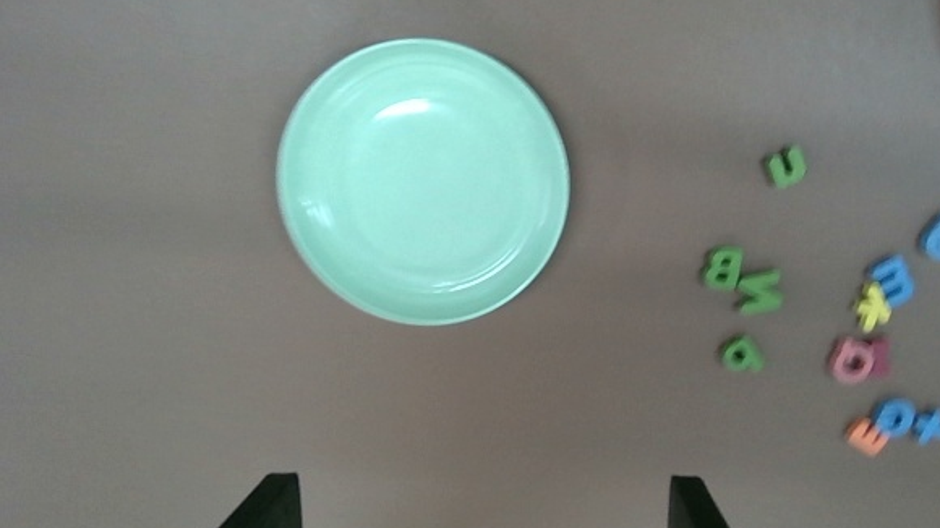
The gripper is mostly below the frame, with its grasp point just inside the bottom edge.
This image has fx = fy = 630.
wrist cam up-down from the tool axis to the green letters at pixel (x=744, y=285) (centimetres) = 2.5 up
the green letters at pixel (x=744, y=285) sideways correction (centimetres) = 18.0 right
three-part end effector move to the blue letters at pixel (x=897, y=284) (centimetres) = 30.1 right; 2.6 up; 32.7 forward
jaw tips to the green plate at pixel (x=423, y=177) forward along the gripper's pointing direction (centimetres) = 29.9
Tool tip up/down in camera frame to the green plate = up
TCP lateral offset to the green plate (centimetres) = 6.2 left
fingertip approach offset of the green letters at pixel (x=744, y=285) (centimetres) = 32.2
